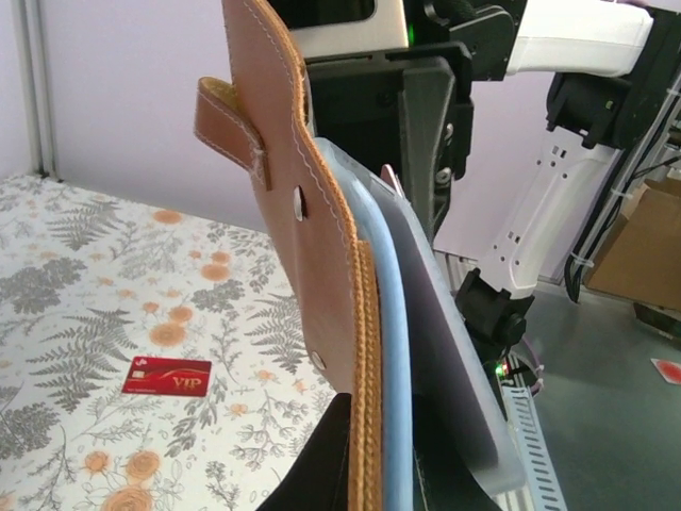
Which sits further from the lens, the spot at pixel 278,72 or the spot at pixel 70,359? the spot at pixel 70,359
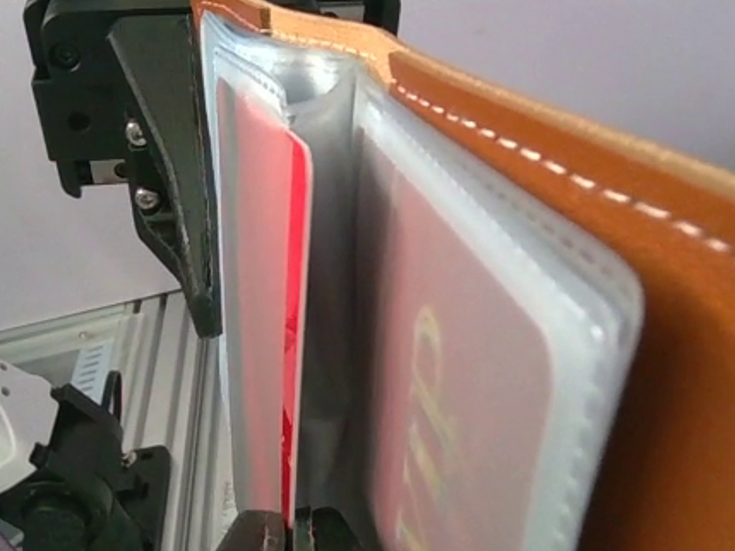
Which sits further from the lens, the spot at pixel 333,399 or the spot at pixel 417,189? the spot at pixel 333,399
